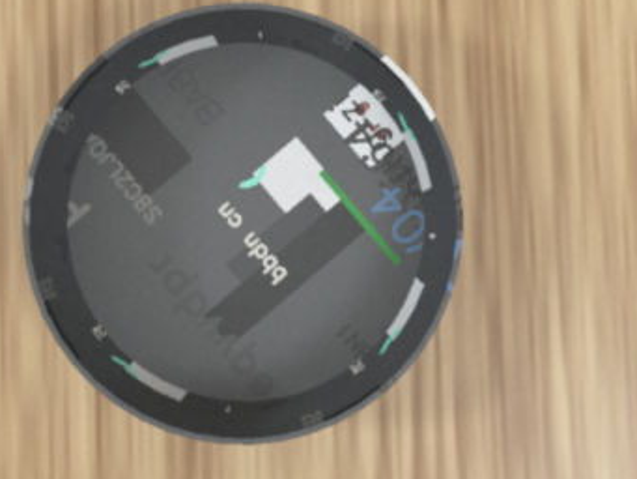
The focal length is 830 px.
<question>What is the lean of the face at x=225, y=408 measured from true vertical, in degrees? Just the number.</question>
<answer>14</answer>
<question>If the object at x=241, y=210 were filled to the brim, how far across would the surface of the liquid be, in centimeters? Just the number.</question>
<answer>13.3</answer>
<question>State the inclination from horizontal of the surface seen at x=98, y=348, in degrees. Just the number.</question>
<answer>79</answer>
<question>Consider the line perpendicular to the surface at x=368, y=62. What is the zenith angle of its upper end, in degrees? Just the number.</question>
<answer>82</answer>
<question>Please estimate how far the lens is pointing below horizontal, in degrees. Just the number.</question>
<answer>86</answer>
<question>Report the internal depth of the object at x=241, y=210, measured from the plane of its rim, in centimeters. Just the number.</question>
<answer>3.0</answer>
